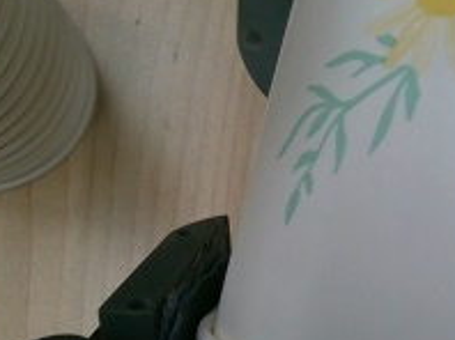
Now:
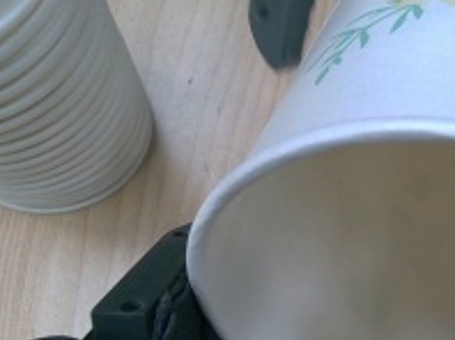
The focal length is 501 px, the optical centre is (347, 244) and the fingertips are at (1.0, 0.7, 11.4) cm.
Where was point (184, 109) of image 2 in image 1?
[134, 56]
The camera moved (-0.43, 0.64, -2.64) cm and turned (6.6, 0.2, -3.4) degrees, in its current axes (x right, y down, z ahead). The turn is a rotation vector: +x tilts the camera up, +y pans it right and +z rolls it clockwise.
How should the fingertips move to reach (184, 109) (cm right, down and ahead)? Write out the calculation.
Same point in image 1: (134, 56)
Lens distortion: small
Corrected for the turn = (134, 56) rotated by (-6.6, -0.2, 3.4) degrees = (149, 107)
Parallax in x = 149 - 184 = -35 px
Pixels from centre = 149 - 347 = -198 px
Depth = (focal length * move right - pixels from centre * move ahead) / parallax = (501 * (-0.43) - (-198) * (-2.64)) / (-35) = (-215.43 - 522.72) / (-35) = -738.15 / (-35) = 21.1 cm
Right of the camera = (x - centre x) * depth / focal length = (184 - 347) * 21.1 / 501 = -6.9 cm
Down from the camera = (y - centre y) * depth / focal length = (109 - 244) * 21.1 / 501 = -5.7 cm
From the fingertips = (right, down, depth) - fingertips = (-6.9, -5.7, 21.1) - (1.0, 0.7, 11.4) = (-7.9, -6.4, 9.7) cm
Between the fingers? no
